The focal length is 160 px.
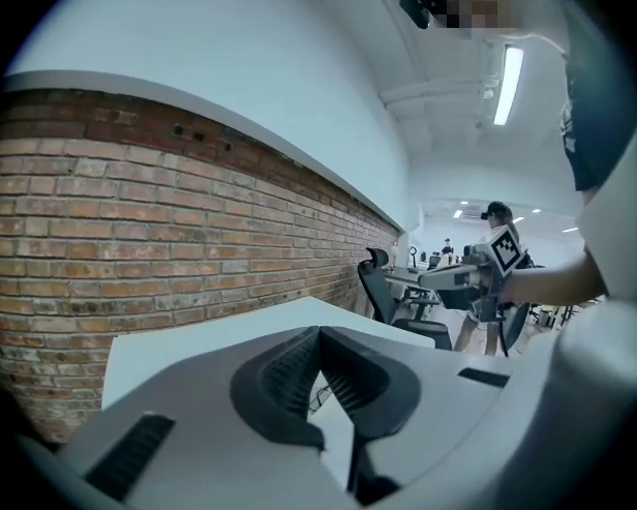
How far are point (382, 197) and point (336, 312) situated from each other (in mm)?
1186

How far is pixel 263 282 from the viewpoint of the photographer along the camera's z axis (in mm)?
695

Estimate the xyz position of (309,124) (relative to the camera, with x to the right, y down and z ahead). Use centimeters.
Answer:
(-3.8, -59.4, 59.0)

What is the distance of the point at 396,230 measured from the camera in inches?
95.47

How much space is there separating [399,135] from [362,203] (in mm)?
1543

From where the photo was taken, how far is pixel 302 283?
2.934 ft

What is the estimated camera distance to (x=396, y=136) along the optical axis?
1.66 m

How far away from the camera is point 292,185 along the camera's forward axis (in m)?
0.74

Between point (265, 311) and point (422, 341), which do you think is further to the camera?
point (265, 311)

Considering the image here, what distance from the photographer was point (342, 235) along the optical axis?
1.16m

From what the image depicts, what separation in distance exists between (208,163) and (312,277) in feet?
2.57

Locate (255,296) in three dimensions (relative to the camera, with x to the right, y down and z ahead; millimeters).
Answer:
(-285, 189, 672)

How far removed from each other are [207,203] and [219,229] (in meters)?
0.10

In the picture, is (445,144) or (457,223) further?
(457,223)

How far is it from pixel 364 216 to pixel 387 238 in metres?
0.84

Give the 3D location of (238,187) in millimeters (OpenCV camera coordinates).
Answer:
(-314, -265, 546)

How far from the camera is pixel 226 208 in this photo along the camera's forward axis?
52.8cm

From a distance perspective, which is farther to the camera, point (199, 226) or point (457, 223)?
point (457, 223)

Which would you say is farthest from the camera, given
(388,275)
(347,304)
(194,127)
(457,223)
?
(457,223)

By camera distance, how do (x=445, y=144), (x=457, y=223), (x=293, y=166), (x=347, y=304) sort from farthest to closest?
1. (x=457, y=223)
2. (x=445, y=144)
3. (x=347, y=304)
4. (x=293, y=166)

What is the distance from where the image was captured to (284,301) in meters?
0.81

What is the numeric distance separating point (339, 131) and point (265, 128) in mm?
512

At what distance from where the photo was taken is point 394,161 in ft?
5.32
